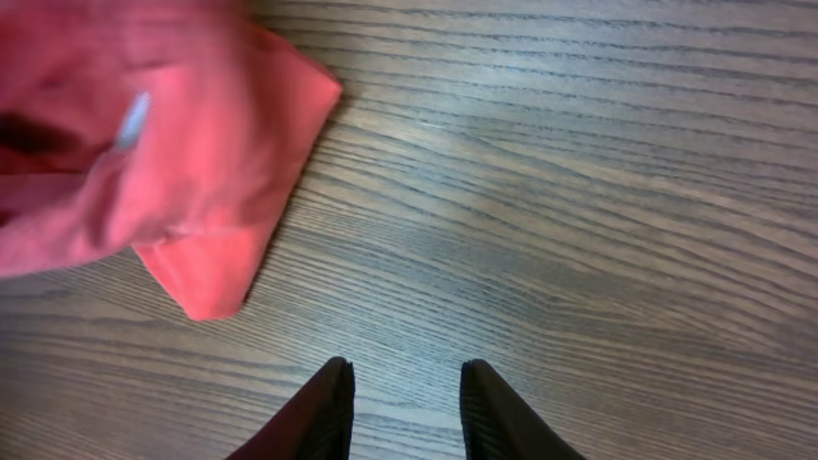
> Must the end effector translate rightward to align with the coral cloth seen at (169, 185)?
no
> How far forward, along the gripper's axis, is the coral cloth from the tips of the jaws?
10.1 cm
